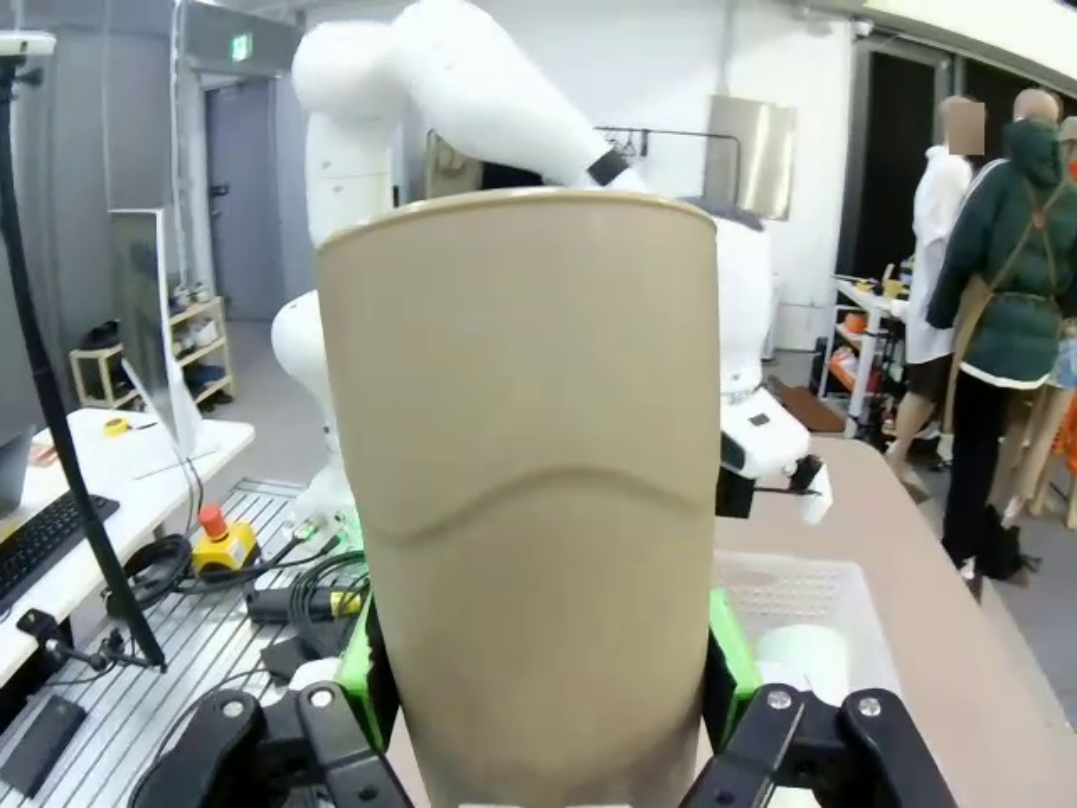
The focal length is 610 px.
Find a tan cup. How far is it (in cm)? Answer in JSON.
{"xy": [522, 337], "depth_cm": 7.7}
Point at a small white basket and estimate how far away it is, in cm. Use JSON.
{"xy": [776, 590], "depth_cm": 52.9}
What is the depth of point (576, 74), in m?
3.330
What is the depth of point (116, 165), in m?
2.264
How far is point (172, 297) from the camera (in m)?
2.738
